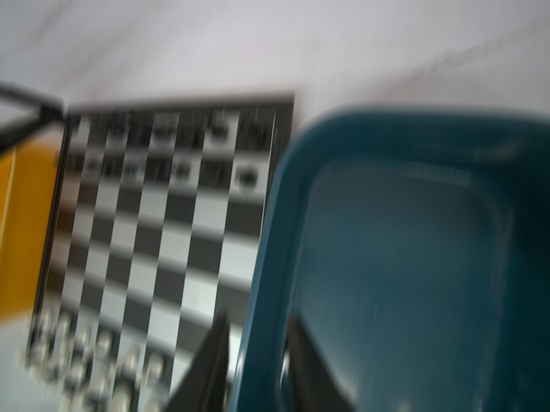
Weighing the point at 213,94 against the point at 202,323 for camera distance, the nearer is the point at 202,323.
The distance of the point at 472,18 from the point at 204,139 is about 237mm.
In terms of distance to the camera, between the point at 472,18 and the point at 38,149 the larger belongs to the point at 38,149.
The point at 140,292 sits 233mm from the camera.
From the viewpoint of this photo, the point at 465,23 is 186mm away.
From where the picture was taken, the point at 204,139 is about 224mm away.
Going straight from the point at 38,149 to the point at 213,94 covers 244mm.
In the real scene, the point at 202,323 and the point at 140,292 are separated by 79mm, point to point.
